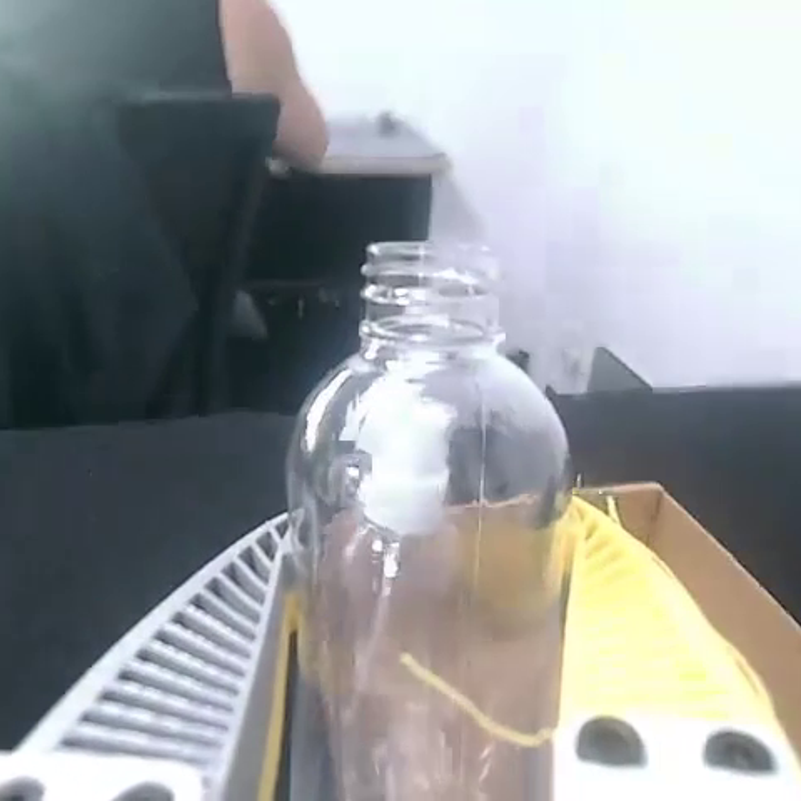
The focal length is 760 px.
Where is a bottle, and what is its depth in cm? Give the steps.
Location: (429, 458)
Edges: (292, 521), (554, 521)
Span in pixels = 554 - 292 = 262 px
Real span ≈ 3.8 cm
Distance from the camera = focal length × real span / span in pixels = 760 × 3.8 / 262 = 11.0 cm
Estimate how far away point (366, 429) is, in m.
0.10
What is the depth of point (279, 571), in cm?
10.6
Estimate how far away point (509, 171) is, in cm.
163.3
